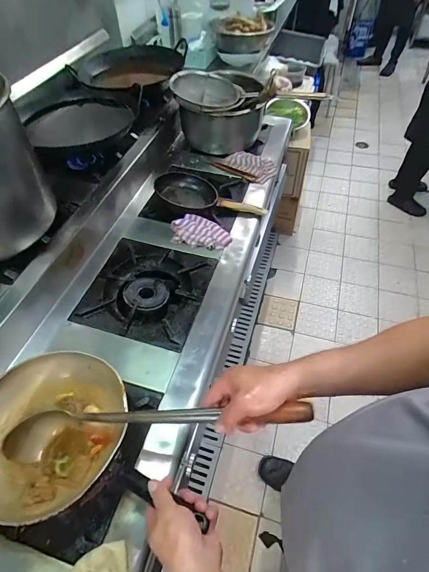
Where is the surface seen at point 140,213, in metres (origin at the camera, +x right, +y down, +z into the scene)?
(-0.242, -0.236, 1.071)

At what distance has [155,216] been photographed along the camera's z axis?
3.486ft

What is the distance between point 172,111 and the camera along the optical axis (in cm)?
128.4

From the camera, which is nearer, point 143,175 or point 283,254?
point 143,175

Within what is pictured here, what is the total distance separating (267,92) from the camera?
122.9 cm

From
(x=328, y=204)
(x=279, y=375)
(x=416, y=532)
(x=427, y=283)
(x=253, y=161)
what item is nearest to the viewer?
(x=416, y=532)

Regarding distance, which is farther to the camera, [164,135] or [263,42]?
[263,42]

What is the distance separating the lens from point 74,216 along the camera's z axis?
0.93 meters

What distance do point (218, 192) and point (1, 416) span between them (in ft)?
2.94

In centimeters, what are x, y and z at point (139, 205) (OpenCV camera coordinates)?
(-25.0, -26.8, 109.5)

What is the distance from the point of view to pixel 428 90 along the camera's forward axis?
1.81 meters

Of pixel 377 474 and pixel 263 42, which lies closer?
pixel 377 474

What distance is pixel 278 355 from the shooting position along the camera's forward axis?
1640 millimetres

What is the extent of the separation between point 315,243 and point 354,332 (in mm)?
664

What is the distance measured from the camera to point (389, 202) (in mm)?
2327

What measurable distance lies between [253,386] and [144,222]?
74.8 centimetres

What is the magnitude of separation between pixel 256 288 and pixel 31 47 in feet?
5.04

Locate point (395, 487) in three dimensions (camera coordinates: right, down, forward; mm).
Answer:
(135, 151, 246)

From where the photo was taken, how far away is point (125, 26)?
1.56 m

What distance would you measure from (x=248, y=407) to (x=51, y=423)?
16.33 inches

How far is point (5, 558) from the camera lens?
544 millimetres

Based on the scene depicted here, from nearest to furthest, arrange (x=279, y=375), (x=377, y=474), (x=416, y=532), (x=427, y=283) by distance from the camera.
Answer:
1. (x=416, y=532)
2. (x=377, y=474)
3. (x=279, y=375)
4. (x=427, y=283)

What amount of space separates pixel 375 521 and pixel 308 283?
5.684 feet
